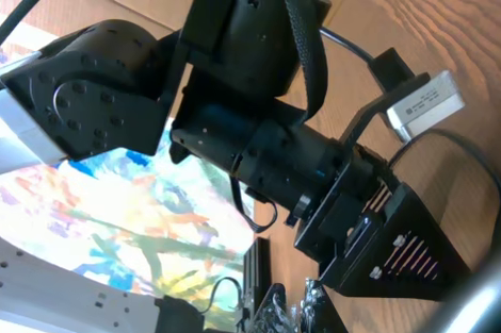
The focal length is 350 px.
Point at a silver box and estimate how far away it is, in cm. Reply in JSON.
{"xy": [425, 101], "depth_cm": 19.8}
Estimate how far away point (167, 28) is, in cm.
70.9
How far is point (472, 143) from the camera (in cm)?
27.9
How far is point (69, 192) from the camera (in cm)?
97.6
